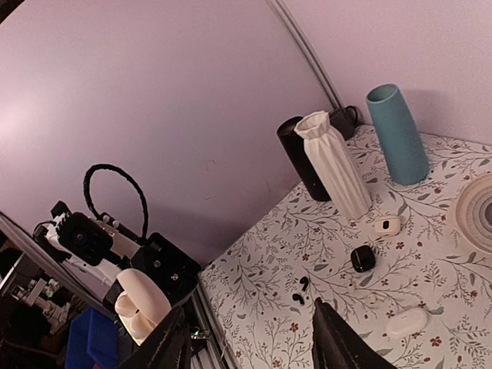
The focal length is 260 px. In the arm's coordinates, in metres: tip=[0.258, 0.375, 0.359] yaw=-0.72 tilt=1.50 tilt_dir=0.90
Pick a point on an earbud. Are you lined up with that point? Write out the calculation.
Earbud: pixel (296, 296)
Going straight down, the gripper lands: below the picture
Gap right in the picture ≈ -0.111 m
Gap up in the picture ≈ 0.247 m
Picture right, in the arm's axes = (cos(yaw), sin(yaw)) = (cos(-0.72), sin(-0.72)) = (0.752, -0.659)
Picture up, in the arm's axes = (-sin(yaw), cos(yaw)) = (0.659, 0.752)
Move = gap right × picture right + gap up × picture up = -0.111 × (0.752, -0.659) + 0.247 × (0.659, 0.752) = (0.079, 0.259) m
Target = tip + move = (0.258, 0.375) + (0.079, 0.259) = (0.337, 0.634) m
Distance to move = √(0.079² + 0.259²) = 0.271 m
Lined up (within 0.02 m)? 0.271 ≥ 0.02, so no
